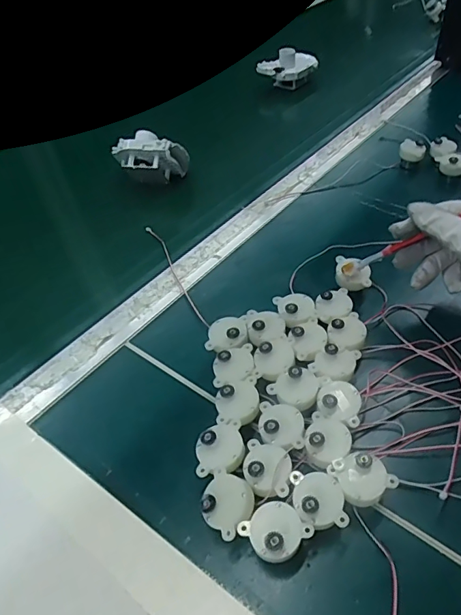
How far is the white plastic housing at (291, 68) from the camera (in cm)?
76.4
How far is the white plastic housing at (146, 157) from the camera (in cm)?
57.3
